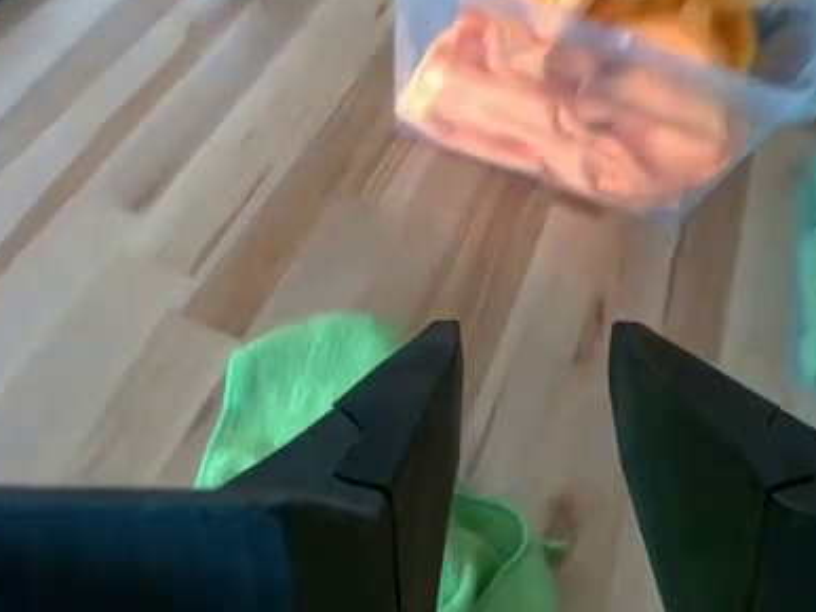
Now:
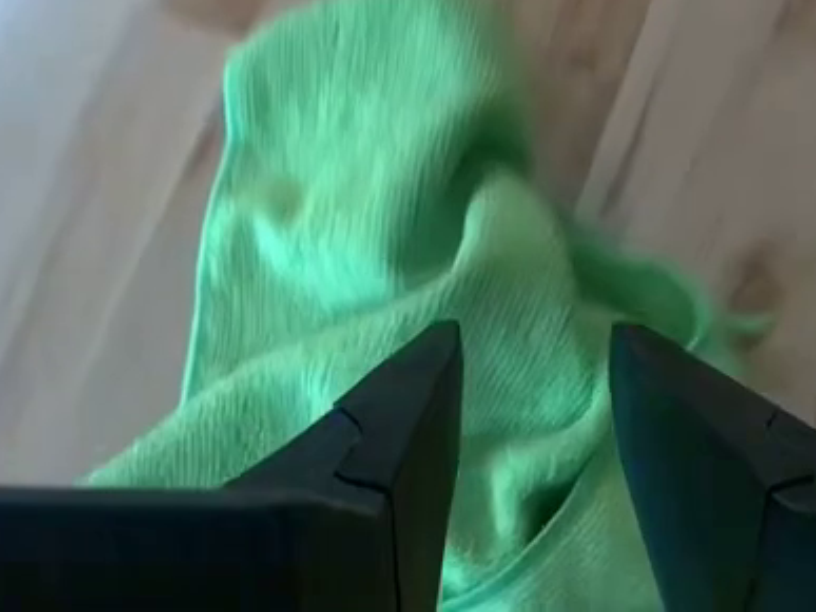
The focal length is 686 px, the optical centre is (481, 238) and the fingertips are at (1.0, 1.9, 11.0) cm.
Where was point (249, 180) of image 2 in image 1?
[238, 437]
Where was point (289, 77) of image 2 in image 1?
[273, 370]
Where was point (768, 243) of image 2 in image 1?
[569, 492]
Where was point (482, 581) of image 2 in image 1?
out of view
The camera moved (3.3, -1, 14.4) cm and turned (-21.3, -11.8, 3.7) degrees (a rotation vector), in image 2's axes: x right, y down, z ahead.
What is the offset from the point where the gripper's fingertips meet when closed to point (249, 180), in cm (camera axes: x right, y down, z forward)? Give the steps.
Same point in image 1: (238, 437)
Lens distortion: small
With the camera's turn undone = (238, 437) rotated by (21.3, 11.8, -3.7) degrees = (400, 182)
Disparity in x = 400 - 249 = 151 px
Pixels from centre = 400 - 481 = -81 px
Depth = (focal length × move right - pixels from centre × move ahead) / disparity = (686 × 3.3 - (-81) × 14.4) / 151 = (2263.8 - (-1166.4)) / 151 = 3430.2 / 151 = 22.7 cm
Right of the camera = (x - centre x) × depth / focal length = (249 - 481) × 22.7 / 686 = -7.7 cm
Down from the camera = (y - centre y) × depth / focal length = (180 - 238) × 22.7 / 686 = -1.9 cm
From the fingertips = (right, down, depth) - fingertips = (-7.7, -1.9, 22.7) - (1.0, 1.9, 11.0) = (-8.7, -3.8, 11.7) cm
Between the fingers? no
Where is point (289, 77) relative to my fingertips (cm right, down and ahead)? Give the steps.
Same point in image 1: (273, 370)
Lens distortion: small
With the camera's turn undone = (273, 370) rotated by (21.3, 11.8, -3.7) degrees = (422, 119)
Disparity in x = 422 - 289 = 133 px
Pixels from centre = 422 - 481 = -59 px
Depth = (focal length × move right - pixels from centre × move ahead) / disparity = (686 × 3.3 - (-59) × 14.4) / 133 = (2263.8 - (-849.6)) / 133 = 3113.4 / 133 = 23.4 cm
Right of the camera = (x - centre x) × depth / focal length = (289 - 481) × 23.4 / 686 = -6.5 cm
Down from the camera = (y - centre y) × depth / focal length = (77 - 238) × 23.4 / 686 = -5.5 cm
From the fingertips = (right, down, depth) - fingertips = (-6.5, -5.5, 23.4) - (1.0, 1.9, 11.0) = (-7.5, -7.4, 12.4) cm
Between the fingers? no
